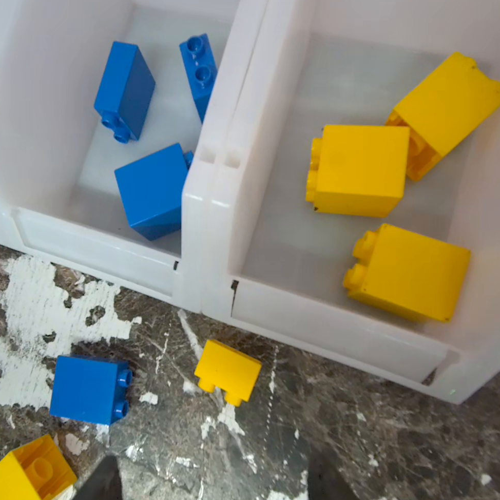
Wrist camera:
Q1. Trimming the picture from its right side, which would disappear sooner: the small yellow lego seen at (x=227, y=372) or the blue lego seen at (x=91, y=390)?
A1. the small yellow lego

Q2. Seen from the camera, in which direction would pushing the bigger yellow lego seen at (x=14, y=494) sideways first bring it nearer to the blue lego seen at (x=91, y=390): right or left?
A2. right

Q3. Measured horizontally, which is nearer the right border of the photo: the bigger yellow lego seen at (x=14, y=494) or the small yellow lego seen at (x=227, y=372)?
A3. the small yellow lego

